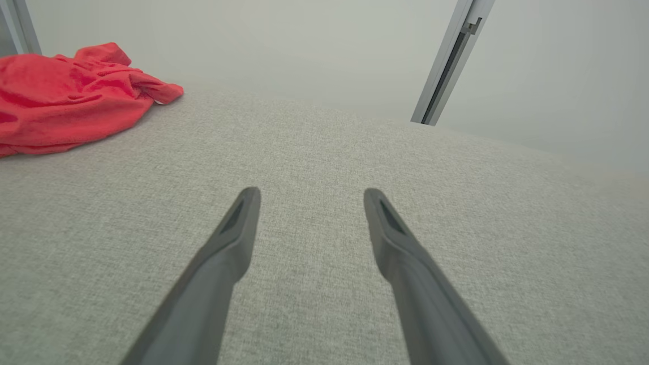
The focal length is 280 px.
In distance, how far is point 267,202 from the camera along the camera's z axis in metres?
0.220

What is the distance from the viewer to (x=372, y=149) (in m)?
0.314

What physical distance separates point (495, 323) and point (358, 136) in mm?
233

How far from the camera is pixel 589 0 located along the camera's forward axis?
53.5 centimetres

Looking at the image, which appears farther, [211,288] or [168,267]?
[168,267]

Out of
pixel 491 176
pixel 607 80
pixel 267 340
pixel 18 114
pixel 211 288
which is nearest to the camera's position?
pixel 211 288

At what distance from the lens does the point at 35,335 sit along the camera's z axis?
0.128 m

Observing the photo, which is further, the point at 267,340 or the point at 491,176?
the point at 491,176

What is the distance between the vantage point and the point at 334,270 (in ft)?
0.597

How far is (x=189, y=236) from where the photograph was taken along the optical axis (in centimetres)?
18.4

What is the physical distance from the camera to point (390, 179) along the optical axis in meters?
0.269

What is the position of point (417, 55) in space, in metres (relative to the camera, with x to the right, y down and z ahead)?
(0.213, -0.292, 0.629)

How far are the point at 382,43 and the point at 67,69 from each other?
56.6 cm

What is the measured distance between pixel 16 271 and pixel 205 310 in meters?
0.174

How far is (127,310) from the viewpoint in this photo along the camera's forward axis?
14.4 cm

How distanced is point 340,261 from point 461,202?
0.462 feet

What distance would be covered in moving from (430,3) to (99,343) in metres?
0.712

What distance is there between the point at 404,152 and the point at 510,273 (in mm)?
164

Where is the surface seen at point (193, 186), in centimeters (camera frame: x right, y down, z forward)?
(-10.6, 0.3, 22.2)

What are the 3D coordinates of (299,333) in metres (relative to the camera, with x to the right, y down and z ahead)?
(-0.014, 0.082, 0.150)

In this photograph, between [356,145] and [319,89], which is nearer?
[356,145]

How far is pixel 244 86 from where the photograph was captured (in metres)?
0.703

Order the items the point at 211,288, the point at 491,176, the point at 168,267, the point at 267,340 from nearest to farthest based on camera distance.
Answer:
the point at 211,288
the point at 267,340
the point at 168,267
the point at 491,176
